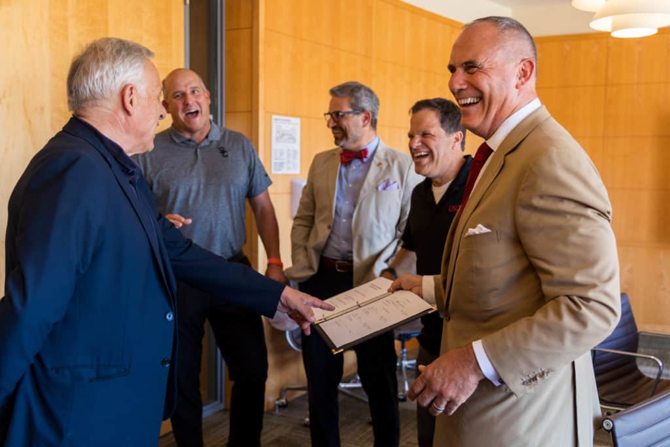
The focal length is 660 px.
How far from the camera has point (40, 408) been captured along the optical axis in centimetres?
178

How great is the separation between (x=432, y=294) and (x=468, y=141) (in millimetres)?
5510

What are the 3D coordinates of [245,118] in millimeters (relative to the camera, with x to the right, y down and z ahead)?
(-637, -747, 4680)

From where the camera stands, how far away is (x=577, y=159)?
158 centimetres

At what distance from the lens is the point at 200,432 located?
3508 millimetres

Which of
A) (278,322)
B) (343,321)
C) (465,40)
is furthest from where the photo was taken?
(278,322)

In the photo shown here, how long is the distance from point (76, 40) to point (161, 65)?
0.56 m

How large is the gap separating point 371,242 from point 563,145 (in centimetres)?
188

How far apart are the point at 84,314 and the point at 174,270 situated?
0.73m

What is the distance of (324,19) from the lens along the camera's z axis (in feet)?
17.0

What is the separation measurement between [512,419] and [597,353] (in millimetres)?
2456

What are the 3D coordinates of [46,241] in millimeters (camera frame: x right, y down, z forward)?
(-743, 47, 1686)

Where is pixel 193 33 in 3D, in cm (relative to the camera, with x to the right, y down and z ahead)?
(-97, -131, 453)

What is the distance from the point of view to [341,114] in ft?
11.6

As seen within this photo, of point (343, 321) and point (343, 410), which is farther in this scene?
point (343, 410)

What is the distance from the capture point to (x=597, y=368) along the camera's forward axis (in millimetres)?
3844

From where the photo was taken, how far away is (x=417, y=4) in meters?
6.46

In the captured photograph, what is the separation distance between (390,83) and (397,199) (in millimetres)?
2830

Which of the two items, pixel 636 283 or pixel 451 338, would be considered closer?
pixel 451 338

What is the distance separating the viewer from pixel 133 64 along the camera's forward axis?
6.57ft

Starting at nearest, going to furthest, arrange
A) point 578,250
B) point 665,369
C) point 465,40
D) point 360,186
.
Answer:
1. point 578,250
2. point 465,40
3. point 360,186
4. point 665,369

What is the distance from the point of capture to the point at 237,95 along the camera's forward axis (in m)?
4.71

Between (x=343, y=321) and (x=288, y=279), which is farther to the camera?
(x=288, y=279)
